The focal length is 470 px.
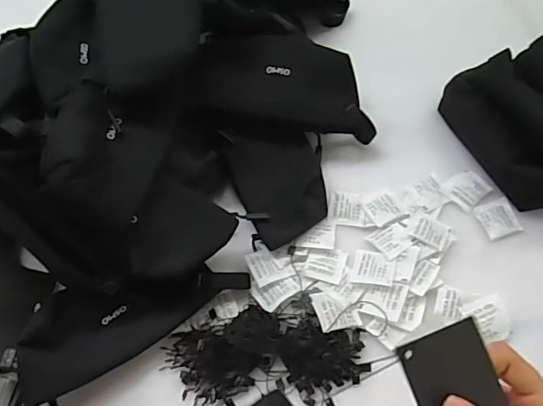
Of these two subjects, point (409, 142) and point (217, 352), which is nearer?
point (217, 352)

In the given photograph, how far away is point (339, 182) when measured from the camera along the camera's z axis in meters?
0.53

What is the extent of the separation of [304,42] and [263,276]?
0.26 metres

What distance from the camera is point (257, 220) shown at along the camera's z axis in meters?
0.50

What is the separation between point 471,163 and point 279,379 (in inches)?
12.40

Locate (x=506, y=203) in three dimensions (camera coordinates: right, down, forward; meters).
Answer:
(0.253, 0.000, 0.505)

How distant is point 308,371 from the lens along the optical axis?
0.43 meters

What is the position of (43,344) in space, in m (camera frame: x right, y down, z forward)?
(-0.209, 0.130, 0.429)

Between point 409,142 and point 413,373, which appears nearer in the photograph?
point 413,373

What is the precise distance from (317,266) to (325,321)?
2.29 inches

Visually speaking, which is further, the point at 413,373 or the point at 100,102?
the point at 100,102

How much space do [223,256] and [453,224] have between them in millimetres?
249

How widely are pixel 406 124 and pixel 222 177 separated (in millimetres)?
231

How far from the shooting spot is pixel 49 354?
426 millimetres

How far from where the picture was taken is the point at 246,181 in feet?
1.66

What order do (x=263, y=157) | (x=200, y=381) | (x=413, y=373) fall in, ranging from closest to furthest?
(x=413, y=373) → (x=200, y=381) → (x=263, y=157)

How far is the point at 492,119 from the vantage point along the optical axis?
501 mm

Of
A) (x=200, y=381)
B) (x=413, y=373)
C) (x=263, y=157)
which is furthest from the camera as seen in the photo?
(x=263, y=157)

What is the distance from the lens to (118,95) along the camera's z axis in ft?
1.48

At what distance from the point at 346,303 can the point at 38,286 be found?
0.32 meters

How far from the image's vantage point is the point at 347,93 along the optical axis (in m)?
0.52

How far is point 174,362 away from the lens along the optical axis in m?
0.45

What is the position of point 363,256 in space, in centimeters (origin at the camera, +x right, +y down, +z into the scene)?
(9.6, 5.6, 48.5)
